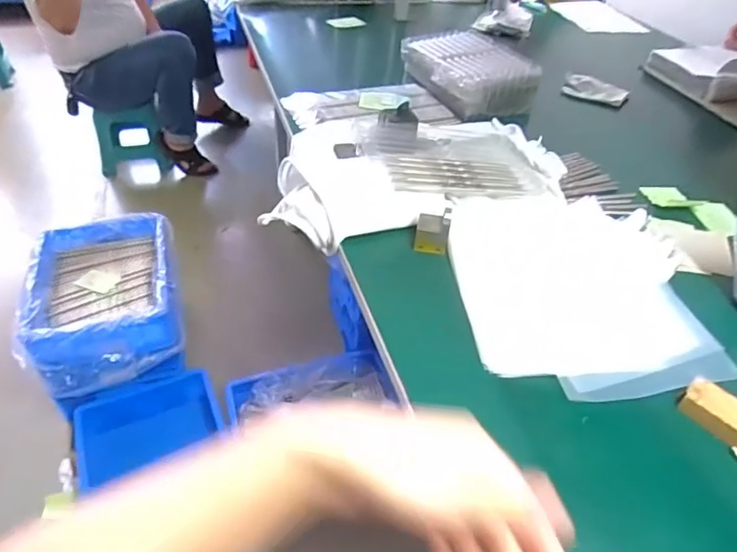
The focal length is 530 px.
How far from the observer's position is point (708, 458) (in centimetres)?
49.9

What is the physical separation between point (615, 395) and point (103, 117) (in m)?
1.977

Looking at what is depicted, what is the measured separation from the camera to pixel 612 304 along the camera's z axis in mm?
630

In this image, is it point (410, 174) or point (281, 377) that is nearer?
point (410, 174)

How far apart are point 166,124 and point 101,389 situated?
1117 mm

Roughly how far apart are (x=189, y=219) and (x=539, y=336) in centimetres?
184.0

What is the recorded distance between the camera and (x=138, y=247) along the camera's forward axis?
140.0 cm

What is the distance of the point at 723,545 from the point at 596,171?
59.3 centimetres

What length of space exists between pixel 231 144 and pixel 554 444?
2.097 m

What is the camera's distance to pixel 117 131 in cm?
199.3

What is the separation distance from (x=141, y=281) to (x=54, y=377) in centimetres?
29.4

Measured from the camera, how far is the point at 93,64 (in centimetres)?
167.8

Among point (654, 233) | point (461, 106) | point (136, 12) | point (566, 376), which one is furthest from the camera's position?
point (136, 12)

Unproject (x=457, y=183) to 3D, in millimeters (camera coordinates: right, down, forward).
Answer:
(129, -133, 761)

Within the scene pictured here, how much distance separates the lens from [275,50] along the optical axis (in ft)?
4.948

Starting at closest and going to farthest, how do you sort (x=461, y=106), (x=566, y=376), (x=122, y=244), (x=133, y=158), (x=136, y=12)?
(x=566, y=376)
(x=461, y=106)
(x=122, y=244)
(x=136, y=12)
(x=133, y=158)

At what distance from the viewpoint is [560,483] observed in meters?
0.480

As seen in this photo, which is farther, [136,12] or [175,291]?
[136,12]

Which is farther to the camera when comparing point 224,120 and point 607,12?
point 224,120

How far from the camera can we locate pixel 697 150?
3.570ft

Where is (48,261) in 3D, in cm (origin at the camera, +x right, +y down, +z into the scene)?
(-78.7, -3.6, 130.1)

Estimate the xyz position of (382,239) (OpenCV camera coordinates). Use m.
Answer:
(0.019, -0.049, 0.714)

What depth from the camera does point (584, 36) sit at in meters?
1.392
